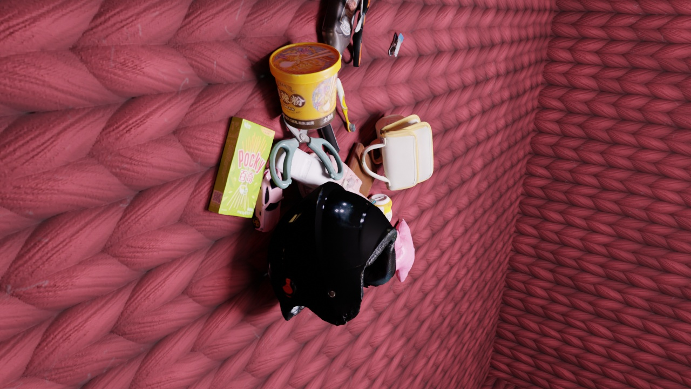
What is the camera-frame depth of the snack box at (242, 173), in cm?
82.0
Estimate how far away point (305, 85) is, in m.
0.792
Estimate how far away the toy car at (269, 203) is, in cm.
89.1
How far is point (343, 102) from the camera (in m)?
1.007
